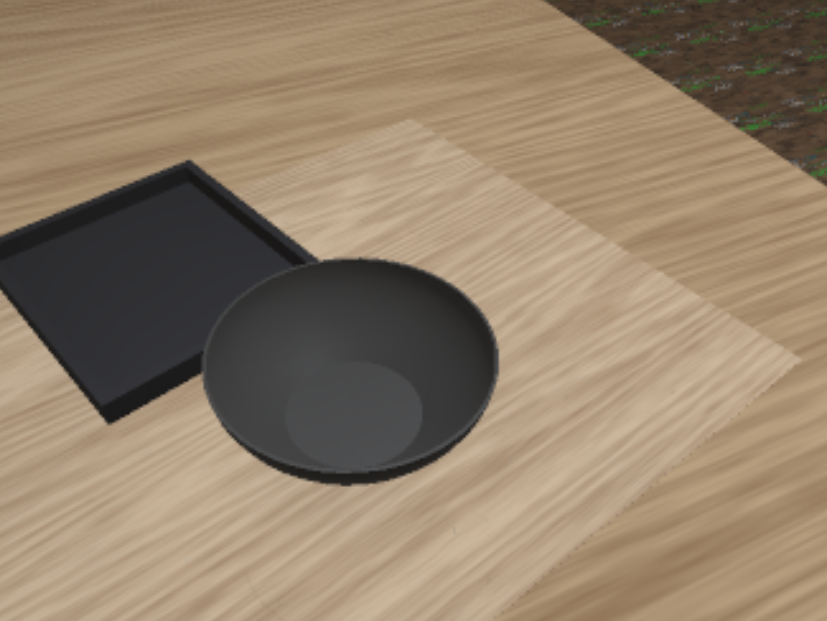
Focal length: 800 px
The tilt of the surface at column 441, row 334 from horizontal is 52 deg.
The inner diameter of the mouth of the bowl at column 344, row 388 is 14.8 centimeters.
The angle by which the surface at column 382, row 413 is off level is 0 deg.
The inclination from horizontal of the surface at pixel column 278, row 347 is 46 deg.
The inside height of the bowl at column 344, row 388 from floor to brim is 4.9 centimeters.
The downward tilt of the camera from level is 43 deg.
